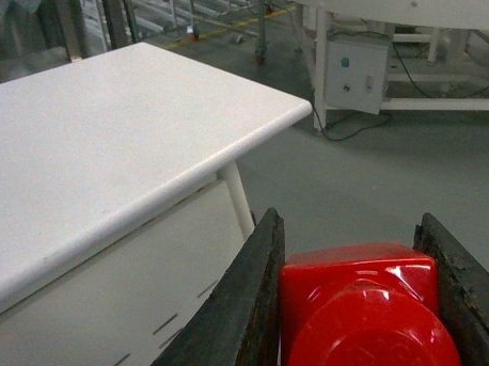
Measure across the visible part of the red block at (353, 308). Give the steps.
Actual size: about 2.9 cm
Edges: (281, 308), (438, 308)
Size in the image = 438 - 281 = 157 px
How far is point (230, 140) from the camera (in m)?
0.616
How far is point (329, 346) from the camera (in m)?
0.063
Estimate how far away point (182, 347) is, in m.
0.061
